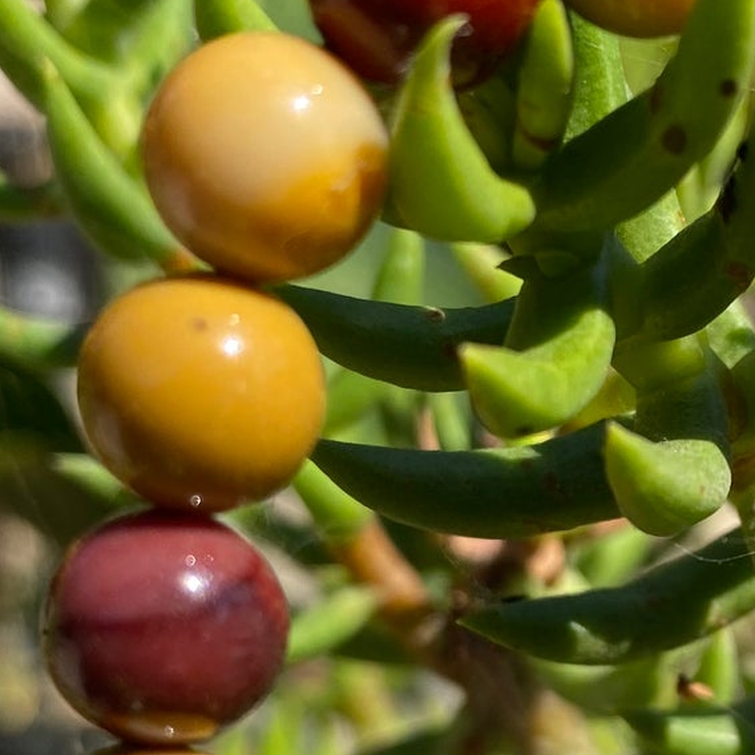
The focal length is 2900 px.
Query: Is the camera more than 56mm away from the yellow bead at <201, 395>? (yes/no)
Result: yes
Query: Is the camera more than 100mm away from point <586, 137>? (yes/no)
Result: yes
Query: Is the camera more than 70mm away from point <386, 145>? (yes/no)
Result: yes
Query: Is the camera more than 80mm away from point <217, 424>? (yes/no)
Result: yes
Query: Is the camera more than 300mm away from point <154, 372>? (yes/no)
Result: no
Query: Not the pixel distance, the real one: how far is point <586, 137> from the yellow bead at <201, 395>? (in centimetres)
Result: 2.0
